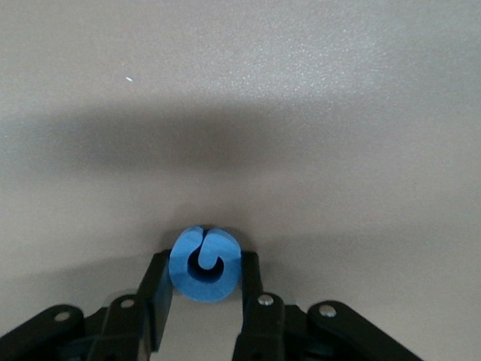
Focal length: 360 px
A gripper closing on the round blue letter needs an opening of about 3 centimeters.
The image puts the round blue letter at a depth of 14 centimeters.
